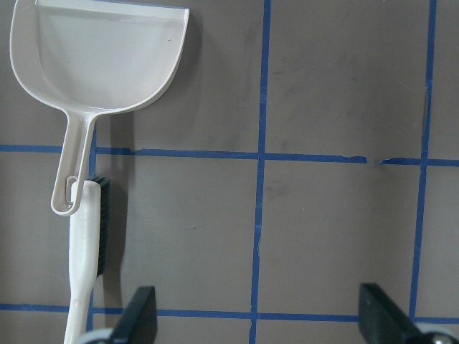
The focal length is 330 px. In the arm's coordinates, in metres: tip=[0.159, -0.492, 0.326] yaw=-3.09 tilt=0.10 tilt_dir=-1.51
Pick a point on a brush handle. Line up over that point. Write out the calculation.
Brush handle: at (84, 221)
Spot straight below the gripper: (240, 212)
Gap right in the picture ~ -0.204 m
Gap up in the picture ~ -0.002 m
Picture right, in the arm's axes = (cos(yaw), sin(yaw)) = (cos(-3.09), sin(-3.09)) = (-0.999, -0.052)
Picture up, in the arm's axes = (-sin(yaw), cos(yaw)) = (0.052, -0.999)
Move = gap right * picture right + gap up * picture up = -0.204 * (-0.999, -0.052) + (-0.002) * (0.052, -0.999) = (0.204, 0.013) m
New position = tip + move = (0.159, -0.492) + (0.204, 0.013) = (0.363, -0.479) m
Distance to move = sqrt(0.204**2 + 0.013**2) = 0.204 m
Lined up already (within 0.02 m)? 0.204 >= 0.02, so no
